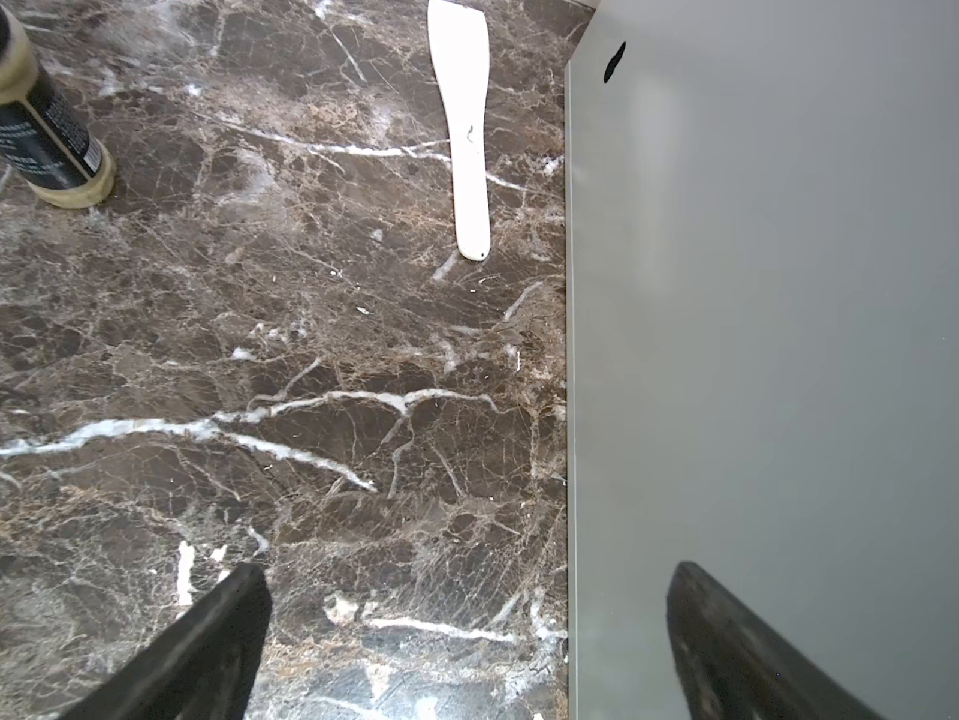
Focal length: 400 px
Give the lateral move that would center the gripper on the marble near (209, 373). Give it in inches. left by 5.2
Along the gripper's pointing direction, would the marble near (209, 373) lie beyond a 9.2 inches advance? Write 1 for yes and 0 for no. 0
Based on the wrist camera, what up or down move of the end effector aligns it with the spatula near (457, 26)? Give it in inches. up by 6.6
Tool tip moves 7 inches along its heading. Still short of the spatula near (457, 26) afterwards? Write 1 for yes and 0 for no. 1
